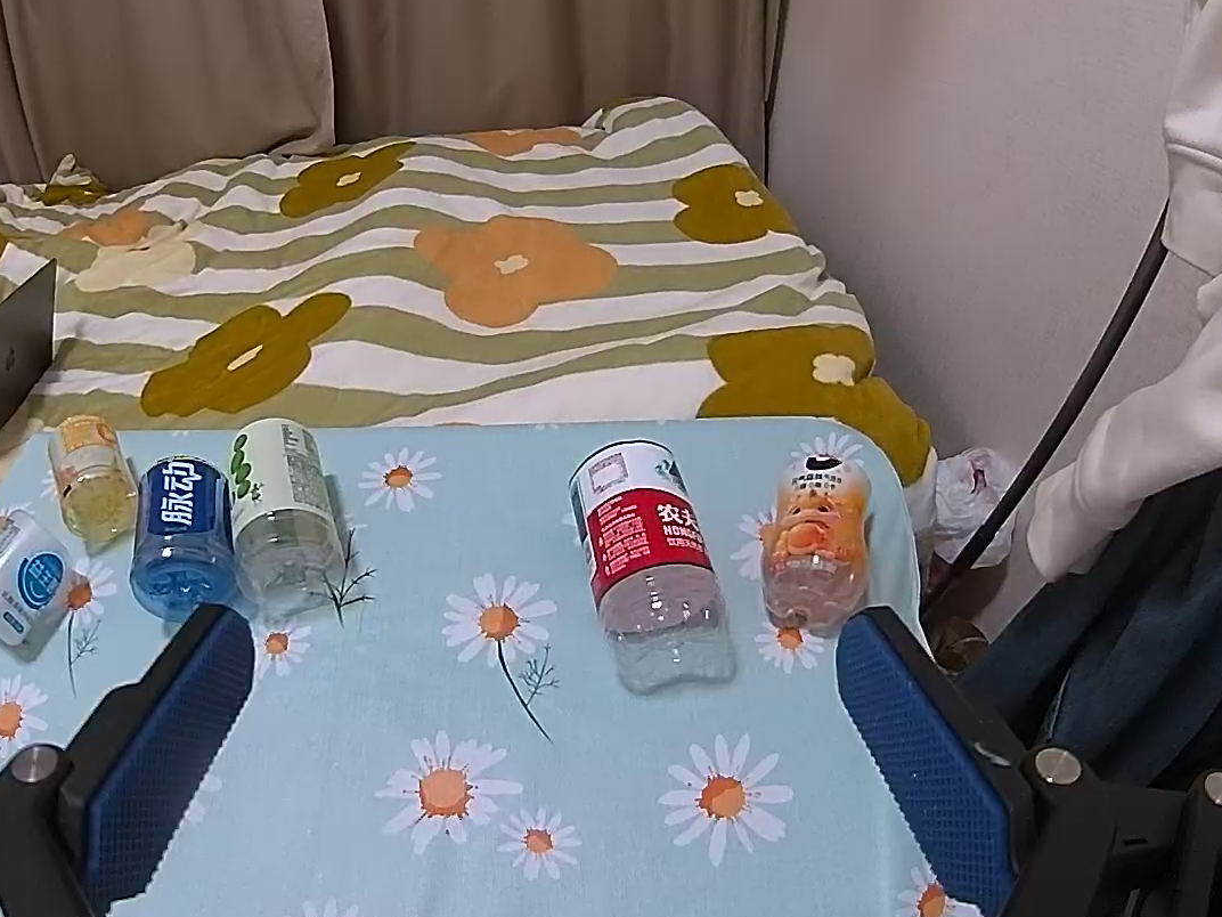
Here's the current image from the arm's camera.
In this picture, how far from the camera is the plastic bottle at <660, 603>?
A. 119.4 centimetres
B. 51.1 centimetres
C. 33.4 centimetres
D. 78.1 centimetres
C. 33.4 centimetres
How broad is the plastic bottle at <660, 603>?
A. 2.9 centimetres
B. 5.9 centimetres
B. 5.9 centimetres
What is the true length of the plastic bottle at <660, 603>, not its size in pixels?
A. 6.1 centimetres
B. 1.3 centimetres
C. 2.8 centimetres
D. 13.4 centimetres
D. 13.4 centimetres
